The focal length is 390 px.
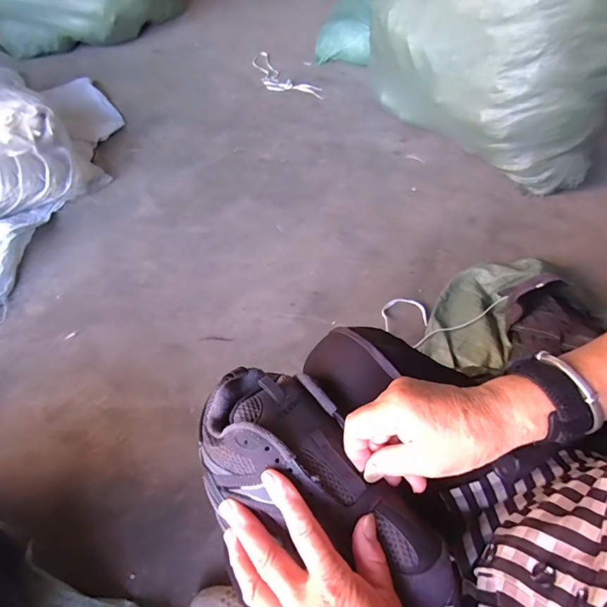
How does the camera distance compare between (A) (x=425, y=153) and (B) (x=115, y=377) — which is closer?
(B) (x=115, y=377)

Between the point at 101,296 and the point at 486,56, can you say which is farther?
the point at 486,56

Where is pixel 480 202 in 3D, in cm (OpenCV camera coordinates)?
(52.8, -30.1, 116.9)

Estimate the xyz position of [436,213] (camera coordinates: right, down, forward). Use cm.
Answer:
(38.8, -26.1, 114.1)

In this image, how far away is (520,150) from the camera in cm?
114.9

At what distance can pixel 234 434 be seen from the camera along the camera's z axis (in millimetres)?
297

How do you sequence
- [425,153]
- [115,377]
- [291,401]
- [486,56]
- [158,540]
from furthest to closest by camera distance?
[425,153], [486,56], [115,377], [158,540], [291,401]

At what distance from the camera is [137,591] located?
24.12 inches

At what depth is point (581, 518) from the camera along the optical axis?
242 mm

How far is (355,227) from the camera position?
107.8cm

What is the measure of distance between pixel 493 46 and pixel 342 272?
707mm

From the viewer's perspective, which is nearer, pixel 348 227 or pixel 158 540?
pixel 158 540

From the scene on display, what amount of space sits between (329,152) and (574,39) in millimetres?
703

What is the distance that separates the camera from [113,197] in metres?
1.140

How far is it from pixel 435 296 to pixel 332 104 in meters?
0.963

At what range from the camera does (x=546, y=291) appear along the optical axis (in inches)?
30.65

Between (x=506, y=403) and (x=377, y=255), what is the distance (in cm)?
79.0

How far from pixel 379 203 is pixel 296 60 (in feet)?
3.116

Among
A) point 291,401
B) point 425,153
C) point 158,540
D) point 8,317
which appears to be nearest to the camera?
point 291,401

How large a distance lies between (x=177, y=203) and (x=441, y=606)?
3.657 ft

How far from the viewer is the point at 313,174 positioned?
1.254m

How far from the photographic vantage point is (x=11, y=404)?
2.626 ft

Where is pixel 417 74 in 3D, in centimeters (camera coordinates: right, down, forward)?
(33.3, -66.4, 114.1)
